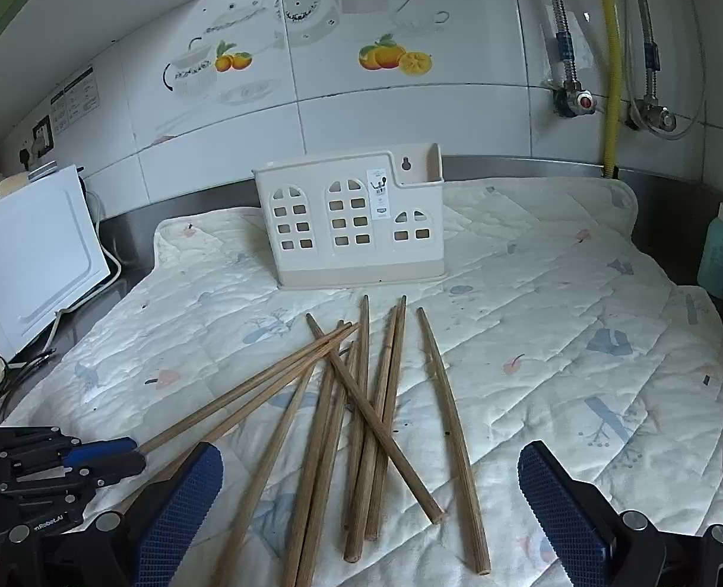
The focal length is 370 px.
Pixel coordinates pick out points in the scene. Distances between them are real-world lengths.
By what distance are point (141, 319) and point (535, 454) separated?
463mm

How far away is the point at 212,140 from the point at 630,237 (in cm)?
67.4

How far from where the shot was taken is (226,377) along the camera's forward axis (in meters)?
0.28

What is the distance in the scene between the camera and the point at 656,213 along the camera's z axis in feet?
1.38

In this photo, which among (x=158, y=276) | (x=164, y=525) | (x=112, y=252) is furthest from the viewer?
(x=112, y=252)

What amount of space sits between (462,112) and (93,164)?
0.70 metres

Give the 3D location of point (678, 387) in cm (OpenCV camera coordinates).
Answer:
(23.9, 6.0, 19.1)

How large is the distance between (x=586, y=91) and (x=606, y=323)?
0.30m

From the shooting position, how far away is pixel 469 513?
0.15m

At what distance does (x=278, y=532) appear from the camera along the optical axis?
15.7 centimetres

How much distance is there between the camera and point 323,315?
0.35m

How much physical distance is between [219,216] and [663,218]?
71.2cm

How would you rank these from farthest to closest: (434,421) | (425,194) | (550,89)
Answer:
(550,89) → (425,194) → (434,421)

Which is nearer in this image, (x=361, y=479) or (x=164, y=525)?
(x=164, y=525)

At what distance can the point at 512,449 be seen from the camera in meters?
0.18

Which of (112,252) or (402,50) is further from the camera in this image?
(112,252)

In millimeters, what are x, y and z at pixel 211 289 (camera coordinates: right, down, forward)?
(-195, -9, 448)

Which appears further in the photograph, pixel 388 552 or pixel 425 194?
pixel 425 194

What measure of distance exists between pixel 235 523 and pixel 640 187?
24.43 inches

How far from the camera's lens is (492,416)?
8.29 inches

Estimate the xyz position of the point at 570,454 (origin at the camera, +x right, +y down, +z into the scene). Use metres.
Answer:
(0.122, 0.089, 0.171)

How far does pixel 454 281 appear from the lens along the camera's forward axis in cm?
38.0

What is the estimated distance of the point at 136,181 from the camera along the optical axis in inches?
23.13
